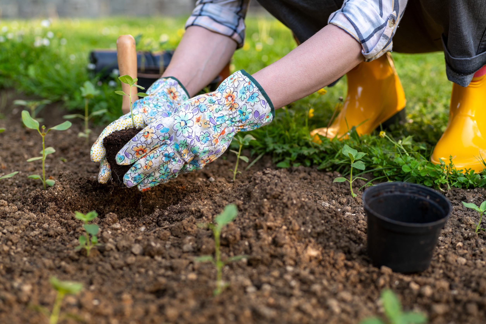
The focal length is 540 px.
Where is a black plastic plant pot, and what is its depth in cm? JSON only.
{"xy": [404, 225], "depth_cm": 58.2}
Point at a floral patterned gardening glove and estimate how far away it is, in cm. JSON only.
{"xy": [195, 132], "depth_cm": 72.0}
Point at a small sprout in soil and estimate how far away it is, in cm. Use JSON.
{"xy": [216, 232], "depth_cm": 57.3}
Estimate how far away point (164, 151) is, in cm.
73.1
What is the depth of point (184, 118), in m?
0.720
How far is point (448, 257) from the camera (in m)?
0.651
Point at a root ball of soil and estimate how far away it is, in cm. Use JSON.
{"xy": [114, 148], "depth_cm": 74.8}
